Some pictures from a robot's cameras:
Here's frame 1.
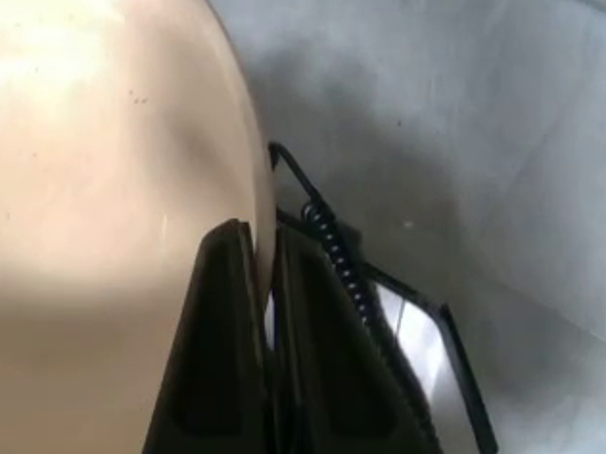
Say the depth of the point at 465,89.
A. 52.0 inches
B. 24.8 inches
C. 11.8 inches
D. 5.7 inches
B.
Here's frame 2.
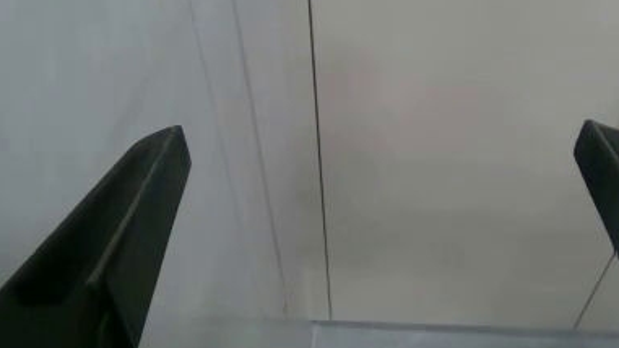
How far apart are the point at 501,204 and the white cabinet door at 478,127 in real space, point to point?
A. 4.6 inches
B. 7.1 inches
A.
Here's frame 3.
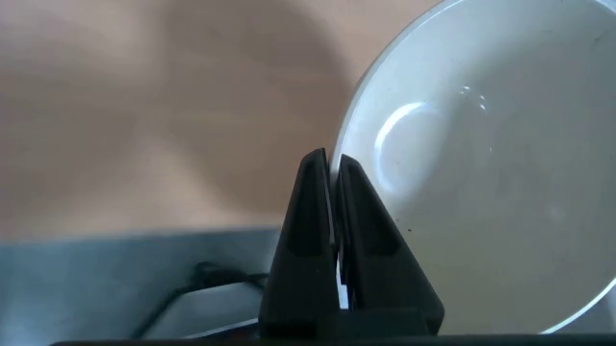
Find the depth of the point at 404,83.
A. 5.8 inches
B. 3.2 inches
A.
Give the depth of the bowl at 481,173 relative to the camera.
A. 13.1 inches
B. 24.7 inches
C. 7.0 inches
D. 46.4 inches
C.
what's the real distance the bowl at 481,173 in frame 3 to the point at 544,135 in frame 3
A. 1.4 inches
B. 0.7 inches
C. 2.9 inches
A.
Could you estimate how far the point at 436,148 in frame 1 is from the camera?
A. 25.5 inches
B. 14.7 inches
A.
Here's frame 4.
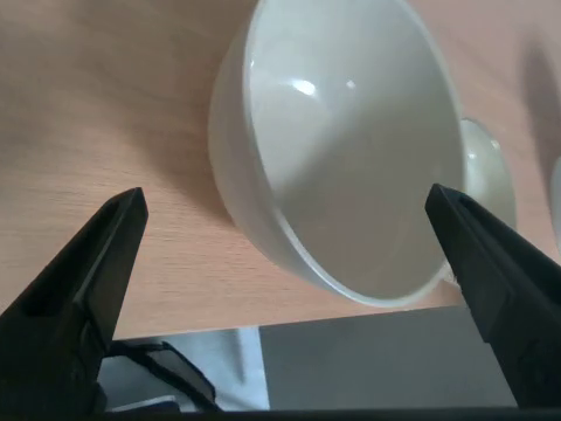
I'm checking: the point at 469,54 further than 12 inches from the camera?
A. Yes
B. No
A.
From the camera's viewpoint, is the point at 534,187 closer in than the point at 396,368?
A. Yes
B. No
A.
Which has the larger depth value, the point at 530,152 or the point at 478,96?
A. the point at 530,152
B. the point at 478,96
A.
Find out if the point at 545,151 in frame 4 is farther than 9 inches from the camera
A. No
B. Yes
B.
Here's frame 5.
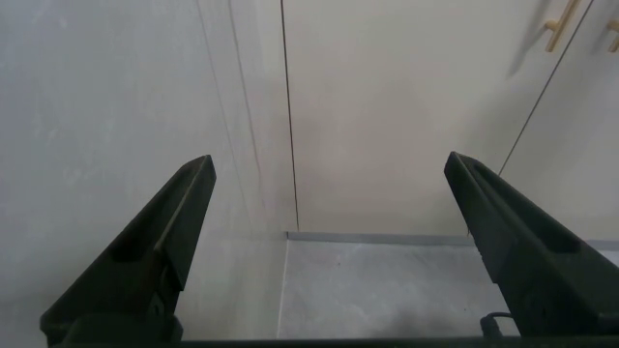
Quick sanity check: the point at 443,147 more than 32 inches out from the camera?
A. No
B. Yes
A.
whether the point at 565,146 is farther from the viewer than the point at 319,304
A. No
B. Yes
A.
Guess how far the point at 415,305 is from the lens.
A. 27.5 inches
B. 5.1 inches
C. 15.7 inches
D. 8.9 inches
A.
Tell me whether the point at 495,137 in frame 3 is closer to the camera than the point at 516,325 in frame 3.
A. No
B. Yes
A.
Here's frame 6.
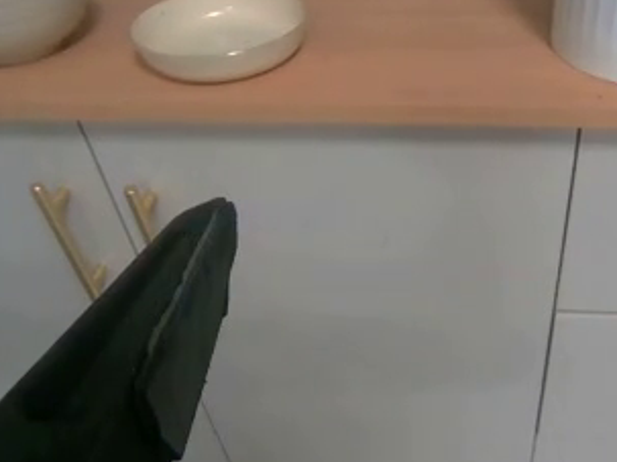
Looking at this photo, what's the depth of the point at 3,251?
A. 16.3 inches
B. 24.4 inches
B.
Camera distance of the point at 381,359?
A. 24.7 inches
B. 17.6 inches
A.
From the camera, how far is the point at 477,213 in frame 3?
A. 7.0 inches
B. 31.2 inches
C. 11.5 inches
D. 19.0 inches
A.
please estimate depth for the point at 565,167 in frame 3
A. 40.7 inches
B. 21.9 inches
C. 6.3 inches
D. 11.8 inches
C.
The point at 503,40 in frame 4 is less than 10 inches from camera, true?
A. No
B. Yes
A.
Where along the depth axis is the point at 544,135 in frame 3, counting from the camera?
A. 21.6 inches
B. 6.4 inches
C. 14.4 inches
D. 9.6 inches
B.
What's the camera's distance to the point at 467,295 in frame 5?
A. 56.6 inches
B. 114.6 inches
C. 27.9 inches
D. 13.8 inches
C.
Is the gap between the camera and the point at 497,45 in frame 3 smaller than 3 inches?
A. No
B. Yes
A.
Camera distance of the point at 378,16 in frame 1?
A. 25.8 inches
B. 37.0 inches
A.
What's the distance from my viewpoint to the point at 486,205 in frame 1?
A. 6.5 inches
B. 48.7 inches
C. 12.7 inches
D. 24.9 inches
D.
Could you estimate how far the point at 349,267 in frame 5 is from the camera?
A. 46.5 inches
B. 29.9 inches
B.
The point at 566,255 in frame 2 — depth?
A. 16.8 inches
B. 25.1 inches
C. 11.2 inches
B.
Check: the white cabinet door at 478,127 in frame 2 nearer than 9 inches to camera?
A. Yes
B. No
B.
